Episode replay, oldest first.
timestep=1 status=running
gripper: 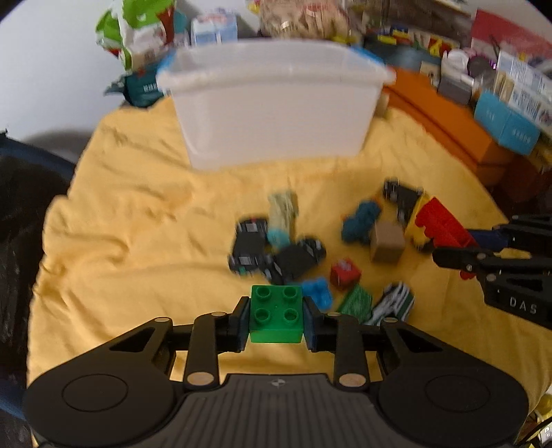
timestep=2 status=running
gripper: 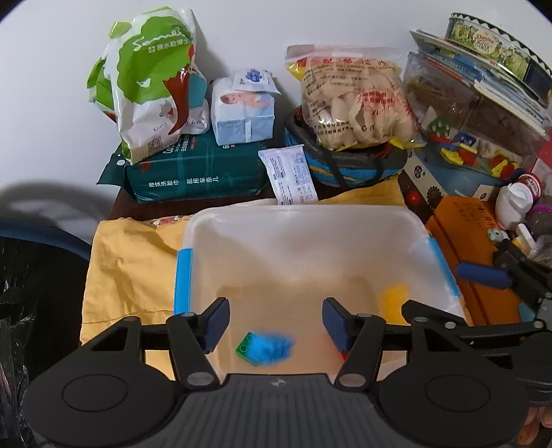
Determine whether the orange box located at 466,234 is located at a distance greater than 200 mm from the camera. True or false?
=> True.
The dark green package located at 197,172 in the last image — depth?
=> I'd say 434 mm.
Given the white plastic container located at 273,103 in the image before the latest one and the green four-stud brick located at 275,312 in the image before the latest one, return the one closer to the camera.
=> The green four-stud brick is closer.
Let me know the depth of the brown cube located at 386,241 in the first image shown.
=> I'd say 227 mm.
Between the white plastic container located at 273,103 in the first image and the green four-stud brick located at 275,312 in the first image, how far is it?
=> Estimated: 220 mm.
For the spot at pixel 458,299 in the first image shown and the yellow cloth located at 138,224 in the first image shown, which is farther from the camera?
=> The yellow cloth located at 138,224 in the first image shown.
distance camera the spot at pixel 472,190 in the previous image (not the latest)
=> That's 300 mm.
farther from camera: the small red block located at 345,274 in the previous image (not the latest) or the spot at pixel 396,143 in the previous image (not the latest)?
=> the spot at pixel 396,143 in the previous image (not the latest)
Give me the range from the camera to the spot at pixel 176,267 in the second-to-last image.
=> About 231 mm from the camera.
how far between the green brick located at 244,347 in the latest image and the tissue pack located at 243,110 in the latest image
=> Around 358 mm.
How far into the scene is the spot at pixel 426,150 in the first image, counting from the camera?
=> The camera is 344 mm from the spot at pixel 426,150 in the first image.
